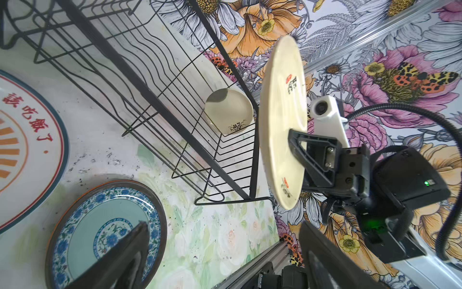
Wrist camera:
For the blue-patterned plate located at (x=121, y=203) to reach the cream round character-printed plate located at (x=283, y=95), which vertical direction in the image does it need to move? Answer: up
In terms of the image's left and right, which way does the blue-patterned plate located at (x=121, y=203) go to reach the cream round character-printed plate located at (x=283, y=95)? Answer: right
